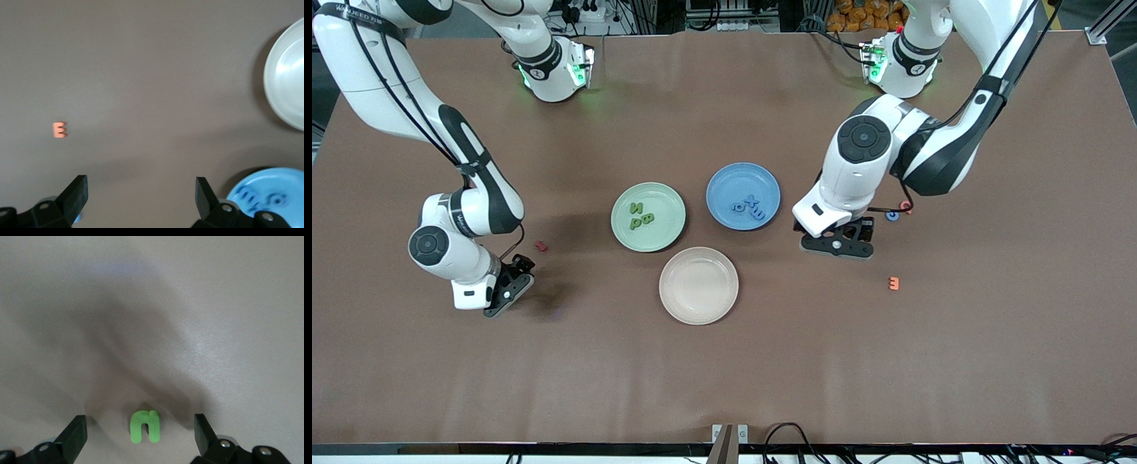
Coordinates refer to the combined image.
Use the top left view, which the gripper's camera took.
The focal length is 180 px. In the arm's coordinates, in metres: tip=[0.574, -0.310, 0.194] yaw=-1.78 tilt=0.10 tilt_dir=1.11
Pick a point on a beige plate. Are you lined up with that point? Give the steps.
Beige plate: pixel (288, 90)
Spot straight below the gripper: (158, 141)
Offset right in the picture: about 0.233 m
Offset up in the picture: about 0.095 m
Picture right, in the arm's axes = (cos(yaw), sin(yaw)) = (cos(-1.78), sin(-1.78)) = (-0.208, -0.978)
Picture up, in the arm's axes = (-sin(yaw), cos(yaw)) = (0.978, -0.208)
Move = offset right * picture right + offset up * picture up = 0.233 * (-0.208, -0.978) + 0.095 * (0.978, -0.208) = (0.044, -0.248) m
New position = tip + move = (0.574, -0.310) + (0.044, -0.248) = (0.618, -0.558) m
Distance to move = sqrt(0.044^2 + (-0.248)^2) = 0.252 m
Lined up (within 0.02 m)? 0.252 >= 0.02, so no
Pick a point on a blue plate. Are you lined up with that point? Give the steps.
Blue plate: pixel (279, 187)
Spot straight below the gripper: (158, 141)
Offset right in the picture: about 0.227 m
Offset up in the picture: about -0.086 m
Picture right, in the arm's axes = (cos(yaw), sin(yaw)) = (cos(-1.78), sin(-1.78)) = (-0.208, -0.978)
Picture up, in the arm's axes = (-sin(yaw), cos(yaw)) = (0.978, -0.208)
Move = offset right * picture right + offset up * picture up = 0.227 * (-0.208, -0.978) + (-0.086) * (0.978, -0.208) = (-0.131, -0.204) m
New position = tip + move = (0.574, -0.310) + (-0.131, -0.204) = (0.443, -0.514) m
Distance to move = sqrt((-0.131)^2 + (-0.204)^2) = 0.242 m
Lined up (within 0.02 m)? 0.242 >= 0.02, so no
